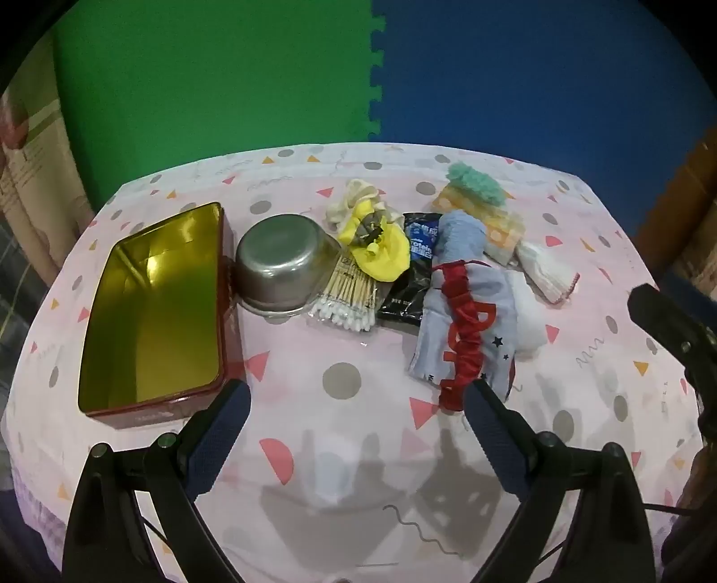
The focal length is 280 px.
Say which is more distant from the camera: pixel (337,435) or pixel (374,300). pixel (374,300)
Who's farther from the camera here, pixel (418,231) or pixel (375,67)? pixel (375,67)
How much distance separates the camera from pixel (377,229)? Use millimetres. 255
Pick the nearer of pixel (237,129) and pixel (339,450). pixel (339,450)
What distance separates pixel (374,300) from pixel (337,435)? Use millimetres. 123
